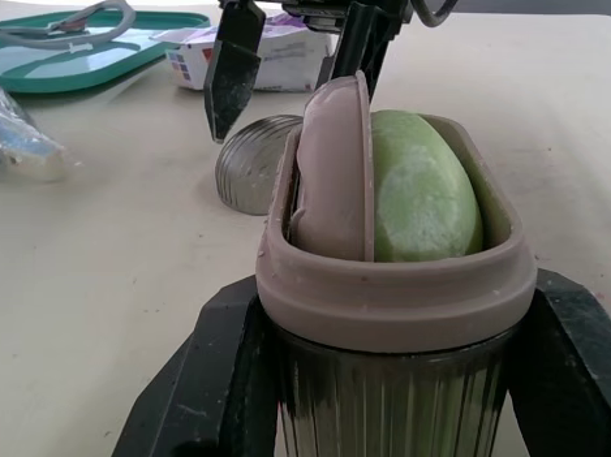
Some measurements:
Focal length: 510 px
- Could you estimate how far the surface at x=160, y=25 is from the camera? Answer in millimeters. No need to be exact.
- 537 mm
- What's the range from the camera to the white-and-purple box at pixel x=186, y=60? Answer in millimeters. No need to be exact.
- 360 mm
- Along the viewing direction, how far away is the pinkish insert at pixel x=335, y=172? Answer in millimeters. No need to be exact.
- 73 mm
- As seen in the photo, which lies farther from the camera: the surface at x=43, y=455 or the surface at x=452, y=346?
- The surface at x=43, y=455
- Which lies at a shorter distance from the camera: the open soap case at pixel x=390, y=417 or the surface at x=57, y=108?
- The open soap case at pixel x=390, y=417
